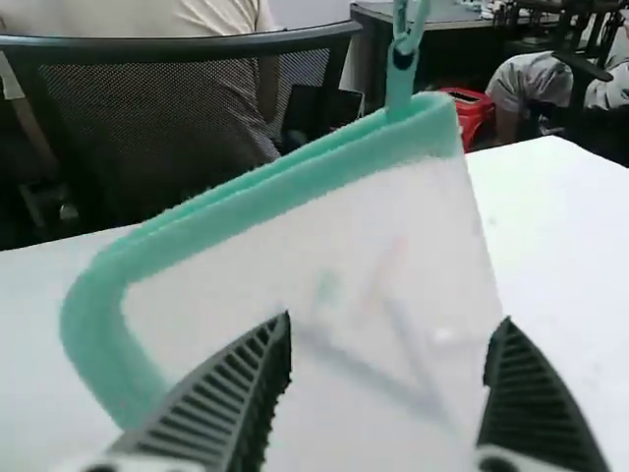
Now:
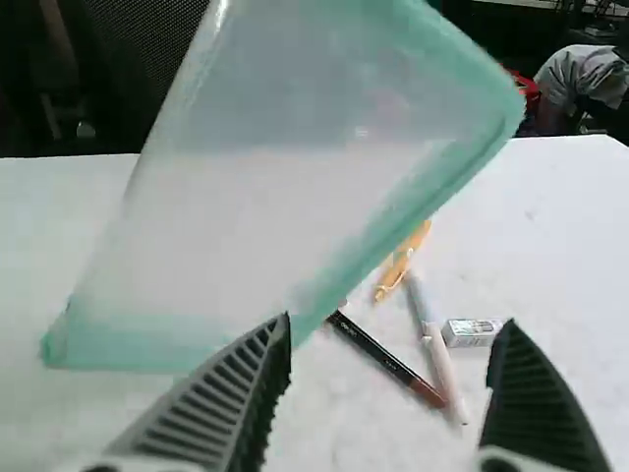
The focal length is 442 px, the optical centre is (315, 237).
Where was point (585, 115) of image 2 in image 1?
[541, 117]
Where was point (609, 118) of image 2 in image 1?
[562, 116]
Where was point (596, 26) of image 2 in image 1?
[532, 35]
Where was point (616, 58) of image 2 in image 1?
[557, 61]
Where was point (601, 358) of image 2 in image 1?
[574, 337]
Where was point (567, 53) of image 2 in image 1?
[511, 64]
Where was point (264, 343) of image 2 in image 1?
on the gripper
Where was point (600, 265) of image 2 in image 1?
[562, 253]
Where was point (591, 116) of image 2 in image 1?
[546, 117]
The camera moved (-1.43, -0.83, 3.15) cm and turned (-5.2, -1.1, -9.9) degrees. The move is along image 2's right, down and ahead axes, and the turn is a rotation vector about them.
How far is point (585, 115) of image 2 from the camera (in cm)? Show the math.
Same point in image 1: (541, 117)
Lens distortion: small
Corrected for the turn = (541, 117) rotated by (5.2, 1.1, 9.9) degrees = (579, 115)
Disparity in x = 579 - 585 = -6 px, too small to triangulate
Depth by eye ≈ 179.4 cm
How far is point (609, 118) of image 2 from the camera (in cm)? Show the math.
Same point in image 1: (562, 116)
Lens distortion: small
Corrected for the turn = (562, 116) rotated by (5.2, 1.1, 9.9) degrees = (601, 118)
Disparity in x = 601 - 609 = -8 px, too small to triangulate
Depth by eye ≈ 173.0 cm
